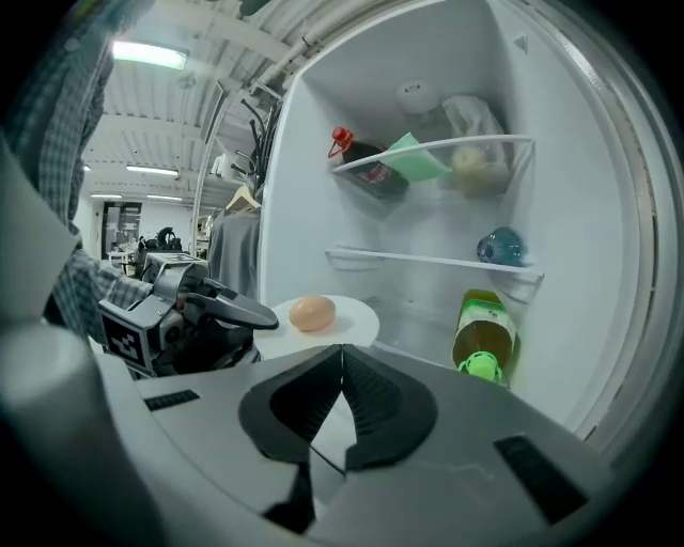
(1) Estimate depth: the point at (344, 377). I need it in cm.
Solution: Roughly 9.7 cm from the viewpoint.
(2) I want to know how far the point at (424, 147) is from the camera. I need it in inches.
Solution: Roughly 8.8 in from the viewpoint.
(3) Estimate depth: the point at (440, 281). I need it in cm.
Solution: 46.6 cm.
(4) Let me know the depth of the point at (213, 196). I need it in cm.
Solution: About 102.3 cm.
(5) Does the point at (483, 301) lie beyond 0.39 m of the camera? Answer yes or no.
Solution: No
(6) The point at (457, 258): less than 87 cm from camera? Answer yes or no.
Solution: Yes
